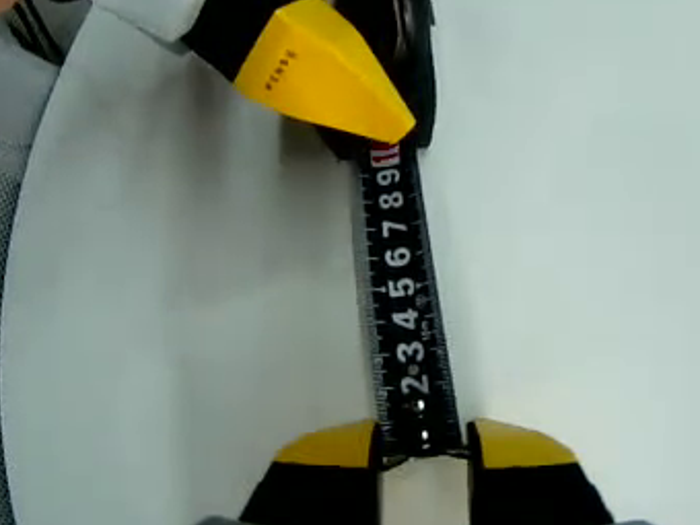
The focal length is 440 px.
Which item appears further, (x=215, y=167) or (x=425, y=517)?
(x=215, y=167)

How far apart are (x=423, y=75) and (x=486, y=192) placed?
4.9cm

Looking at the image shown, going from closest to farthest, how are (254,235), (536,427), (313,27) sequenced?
(313,27) → (536,427) → (254,235)

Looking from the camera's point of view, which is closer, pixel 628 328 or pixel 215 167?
pixel 628 328

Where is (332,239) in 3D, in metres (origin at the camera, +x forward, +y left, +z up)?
(0.160, 0.007, 0.008)

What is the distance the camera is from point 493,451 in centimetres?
9.0

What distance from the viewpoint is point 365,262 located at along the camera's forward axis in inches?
6.07

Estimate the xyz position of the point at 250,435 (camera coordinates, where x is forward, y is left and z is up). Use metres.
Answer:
(0.147, 0.038, -0.063)

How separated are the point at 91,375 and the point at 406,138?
0.173 metres

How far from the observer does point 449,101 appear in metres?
0.164

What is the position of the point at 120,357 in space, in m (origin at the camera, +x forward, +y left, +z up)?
(0.170, 0.102, -0.043)

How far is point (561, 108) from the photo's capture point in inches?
6.03

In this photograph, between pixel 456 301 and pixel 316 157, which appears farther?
pixel 316 157

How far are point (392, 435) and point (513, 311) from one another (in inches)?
2.31

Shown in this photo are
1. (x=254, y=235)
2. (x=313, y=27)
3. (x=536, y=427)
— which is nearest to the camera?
(x=313, y=27)

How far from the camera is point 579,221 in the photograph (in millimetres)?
140

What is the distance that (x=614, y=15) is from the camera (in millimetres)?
160

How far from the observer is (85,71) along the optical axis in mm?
240

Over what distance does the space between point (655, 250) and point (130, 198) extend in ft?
0.748

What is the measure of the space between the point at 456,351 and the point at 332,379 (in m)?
0.043

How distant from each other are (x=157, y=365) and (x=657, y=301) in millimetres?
193

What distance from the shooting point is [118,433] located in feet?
0.527

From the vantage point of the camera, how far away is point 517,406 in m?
0.129
